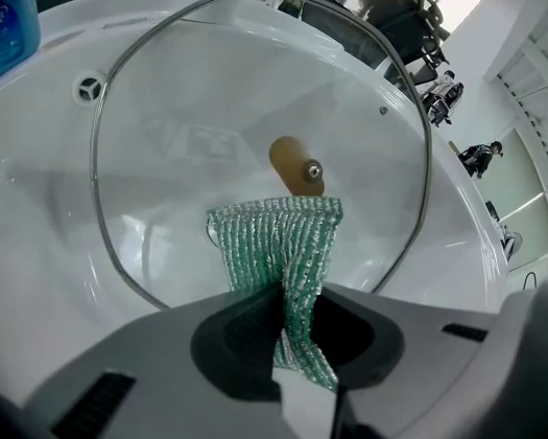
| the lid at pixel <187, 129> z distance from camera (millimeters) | 126 |
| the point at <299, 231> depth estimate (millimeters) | 82 |
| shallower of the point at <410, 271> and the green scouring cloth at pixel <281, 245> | green scouring cloth at pixel <281, 245> |
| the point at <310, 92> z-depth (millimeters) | 158 |
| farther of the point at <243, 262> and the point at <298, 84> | point at <298, 84> |
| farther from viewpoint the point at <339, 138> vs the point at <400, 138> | point at <339, 138> |
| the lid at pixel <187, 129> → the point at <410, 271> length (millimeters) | 320 |
